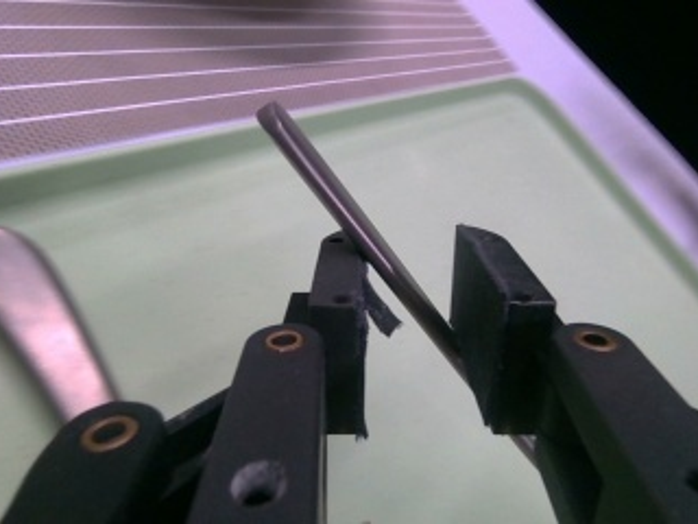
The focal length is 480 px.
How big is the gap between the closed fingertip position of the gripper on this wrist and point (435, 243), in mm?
99

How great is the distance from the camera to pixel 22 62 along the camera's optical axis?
152mm

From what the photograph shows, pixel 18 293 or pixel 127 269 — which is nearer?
pixel 18 293

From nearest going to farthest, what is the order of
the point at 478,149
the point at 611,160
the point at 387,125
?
the point at 387,125 → the point at 478,149 → the point at 611,160

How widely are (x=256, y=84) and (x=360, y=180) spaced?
0.062m

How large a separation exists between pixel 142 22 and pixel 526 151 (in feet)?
0.748

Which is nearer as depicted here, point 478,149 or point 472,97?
point 478,149

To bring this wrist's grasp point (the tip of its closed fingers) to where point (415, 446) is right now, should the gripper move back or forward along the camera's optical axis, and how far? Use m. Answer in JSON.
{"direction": "forward", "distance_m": 0.038}

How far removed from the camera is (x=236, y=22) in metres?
0.220

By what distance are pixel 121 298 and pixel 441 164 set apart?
0.550 feet

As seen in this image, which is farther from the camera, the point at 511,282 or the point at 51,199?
the point at 51,199

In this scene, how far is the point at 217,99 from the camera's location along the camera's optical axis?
18.8 centimetres

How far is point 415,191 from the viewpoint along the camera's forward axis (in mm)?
218

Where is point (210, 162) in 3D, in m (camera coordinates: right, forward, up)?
(-0.047, 0.164, 0.034)

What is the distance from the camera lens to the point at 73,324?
111 millimetres

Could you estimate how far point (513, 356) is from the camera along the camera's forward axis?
0.077 meters

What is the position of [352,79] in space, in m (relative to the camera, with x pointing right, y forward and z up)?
(0.002, 0.247, 0.095)

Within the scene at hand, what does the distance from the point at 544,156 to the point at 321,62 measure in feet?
0.541

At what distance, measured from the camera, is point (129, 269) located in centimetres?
13.2

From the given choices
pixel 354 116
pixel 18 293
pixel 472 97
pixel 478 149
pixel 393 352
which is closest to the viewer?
pixel 18 293

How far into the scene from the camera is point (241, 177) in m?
0.169

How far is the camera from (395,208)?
8.07 inches

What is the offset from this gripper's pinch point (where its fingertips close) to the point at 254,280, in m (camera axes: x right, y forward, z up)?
(-0.043, 0.040, -0.004)

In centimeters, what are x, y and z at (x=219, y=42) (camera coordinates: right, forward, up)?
(-5.6, 20.6, 9.5)

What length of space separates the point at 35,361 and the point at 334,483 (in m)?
0.080

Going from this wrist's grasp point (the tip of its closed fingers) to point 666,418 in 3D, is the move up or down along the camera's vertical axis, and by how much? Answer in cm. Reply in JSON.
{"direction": "down", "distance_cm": 1.6}

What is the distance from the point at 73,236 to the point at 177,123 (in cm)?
6.2
